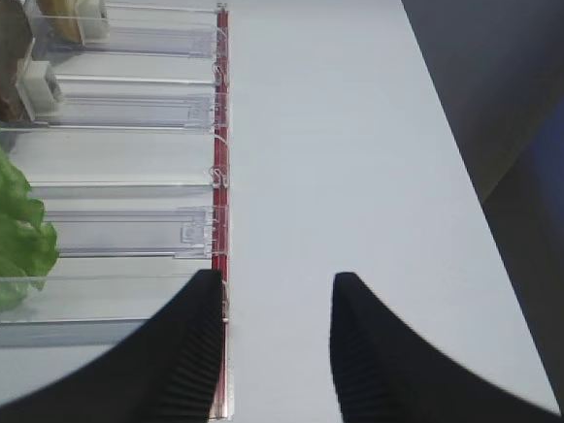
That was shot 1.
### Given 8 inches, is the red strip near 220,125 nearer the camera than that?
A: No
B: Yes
A: No

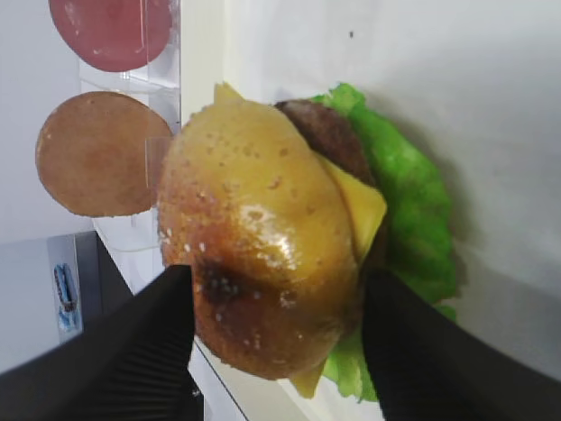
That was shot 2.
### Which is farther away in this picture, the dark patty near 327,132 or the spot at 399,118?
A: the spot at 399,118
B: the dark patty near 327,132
A: the spot at 399,118

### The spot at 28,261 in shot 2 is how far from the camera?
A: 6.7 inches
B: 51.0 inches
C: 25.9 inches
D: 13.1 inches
B: 51.0 inches

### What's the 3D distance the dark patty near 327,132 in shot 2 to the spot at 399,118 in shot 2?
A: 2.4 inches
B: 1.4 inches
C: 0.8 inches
B: 1.4 inches

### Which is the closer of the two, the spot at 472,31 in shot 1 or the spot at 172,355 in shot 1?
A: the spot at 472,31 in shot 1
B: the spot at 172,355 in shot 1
B: the spot at 172,355 in shot 1

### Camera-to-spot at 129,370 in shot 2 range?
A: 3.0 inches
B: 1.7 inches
A: 3.0 inches

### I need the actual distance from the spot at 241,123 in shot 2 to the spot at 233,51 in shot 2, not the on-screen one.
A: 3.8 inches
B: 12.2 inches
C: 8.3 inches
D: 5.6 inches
D: 5.6 inches

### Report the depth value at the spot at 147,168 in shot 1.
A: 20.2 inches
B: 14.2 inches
B: 14.2 inches

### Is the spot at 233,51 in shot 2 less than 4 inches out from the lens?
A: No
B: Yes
A: No

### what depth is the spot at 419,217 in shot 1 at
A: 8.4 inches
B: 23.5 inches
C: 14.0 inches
C: 14.0 inches

